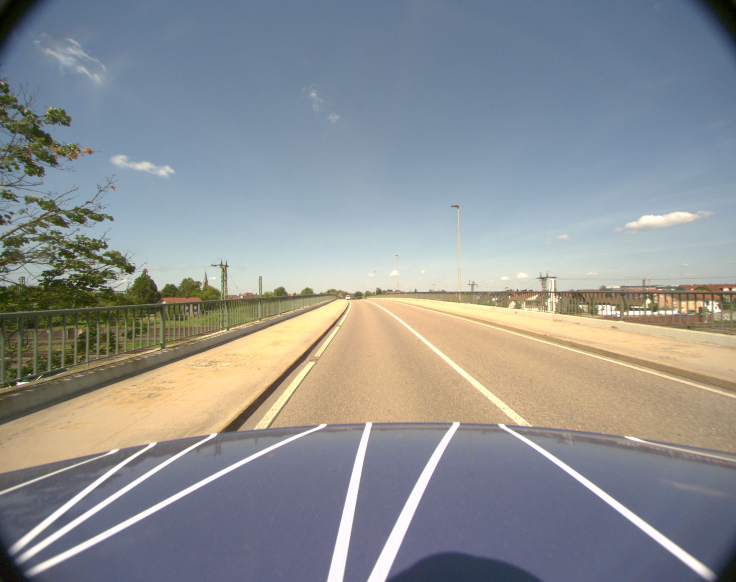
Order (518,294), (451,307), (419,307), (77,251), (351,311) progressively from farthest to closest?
(419,307) → (351,311) → (451,307) → (518,294) → (77,251)

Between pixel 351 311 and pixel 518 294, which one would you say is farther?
pixel 351 311

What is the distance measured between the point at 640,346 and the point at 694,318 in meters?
1.21

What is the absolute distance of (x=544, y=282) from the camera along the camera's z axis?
3592cm

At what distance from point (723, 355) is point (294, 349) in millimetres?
9428

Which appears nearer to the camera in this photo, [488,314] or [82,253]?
[82,253]

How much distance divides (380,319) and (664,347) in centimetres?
1088

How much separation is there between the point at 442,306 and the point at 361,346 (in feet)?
51.8

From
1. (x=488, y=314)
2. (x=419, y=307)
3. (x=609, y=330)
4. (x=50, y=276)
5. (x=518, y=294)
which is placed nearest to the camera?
(x=50, y=276)

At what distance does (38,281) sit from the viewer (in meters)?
6.17

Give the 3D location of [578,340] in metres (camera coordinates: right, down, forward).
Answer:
(5.77, 1.29, 7.14)

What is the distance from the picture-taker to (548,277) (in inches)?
1385

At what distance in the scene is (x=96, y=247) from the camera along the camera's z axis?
19.3ft

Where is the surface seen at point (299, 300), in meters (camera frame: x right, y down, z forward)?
(-4.45, 0.43, 16.52)

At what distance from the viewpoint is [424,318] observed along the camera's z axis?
47.2ft

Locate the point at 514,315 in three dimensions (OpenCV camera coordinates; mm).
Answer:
(7332, 1105, 13030)

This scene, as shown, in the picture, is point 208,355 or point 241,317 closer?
point 208,355

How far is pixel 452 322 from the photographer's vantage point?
12.4 m

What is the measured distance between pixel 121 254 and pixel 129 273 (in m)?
1.48

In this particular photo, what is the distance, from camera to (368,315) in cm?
1716

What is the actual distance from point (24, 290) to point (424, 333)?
10343 millimetres

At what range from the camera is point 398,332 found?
33.8 ft

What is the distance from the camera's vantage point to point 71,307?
18.5ft
